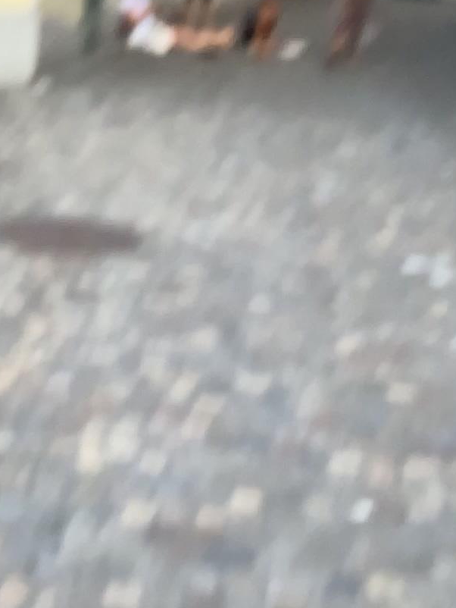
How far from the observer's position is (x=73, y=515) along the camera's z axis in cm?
302

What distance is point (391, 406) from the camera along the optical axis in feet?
13.4

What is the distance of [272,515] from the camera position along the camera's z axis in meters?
3.16

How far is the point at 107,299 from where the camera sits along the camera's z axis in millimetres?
4946

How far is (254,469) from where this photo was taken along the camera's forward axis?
3.45 metres

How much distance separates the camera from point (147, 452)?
3.47m
